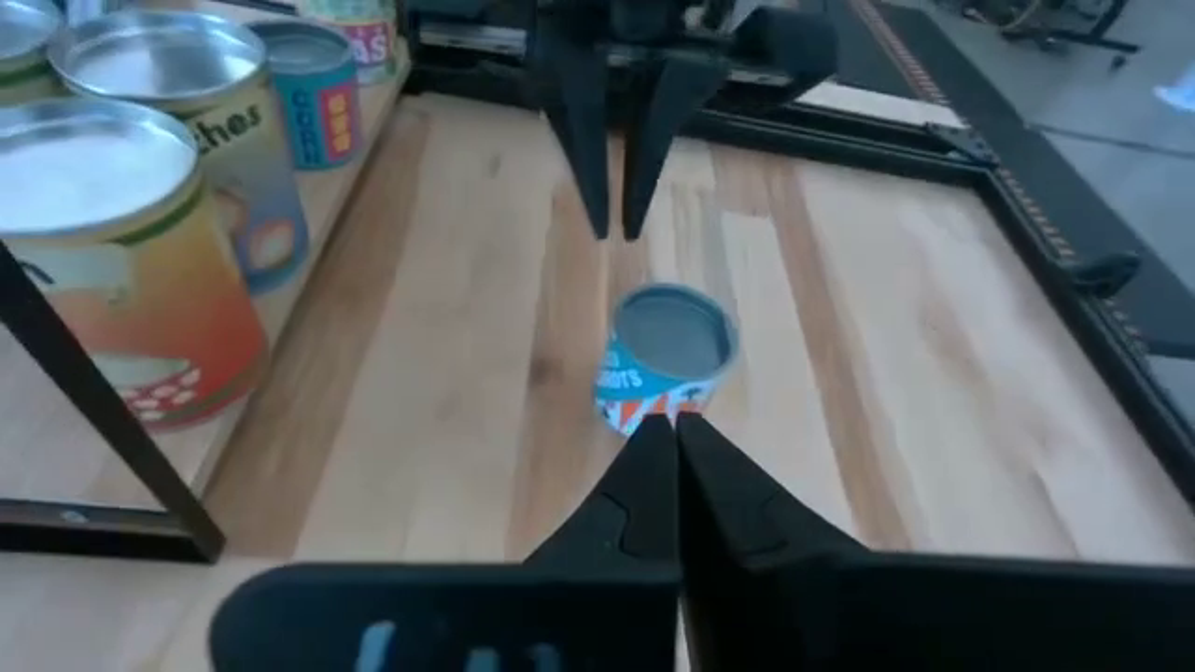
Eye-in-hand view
Please work out how wide the silver-topped can seen at x=674, y=335 is.
about 2.1 inches
Figure out the length of the silver-topped can seen at x=674, y=335.
about 3.2 inches
depth of the silver-topped can seen at x=674, y=335
about 11.9 inches
